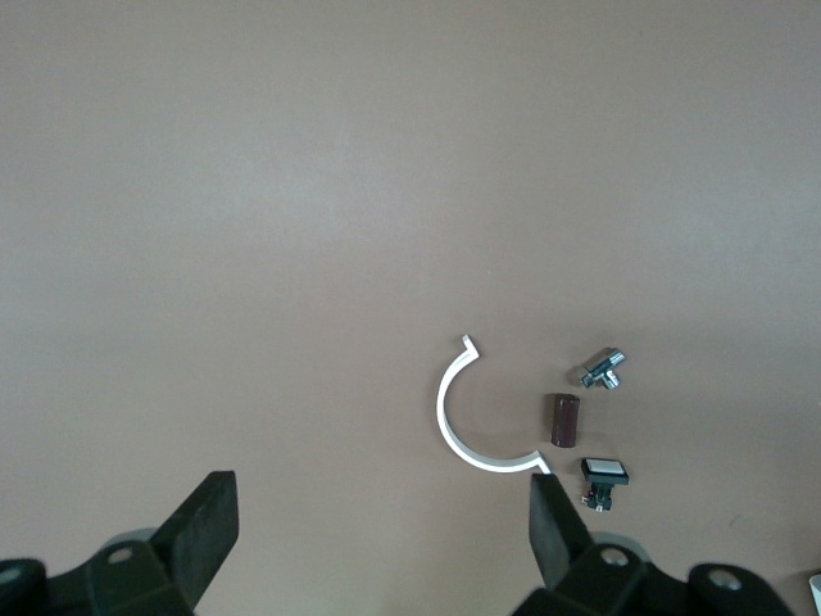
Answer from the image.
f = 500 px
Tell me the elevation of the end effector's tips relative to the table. ~46.8 cm.
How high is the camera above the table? ~62.1 cm.
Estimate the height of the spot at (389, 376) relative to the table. ~0.0 cm.
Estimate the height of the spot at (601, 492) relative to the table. ~1.8 cm.
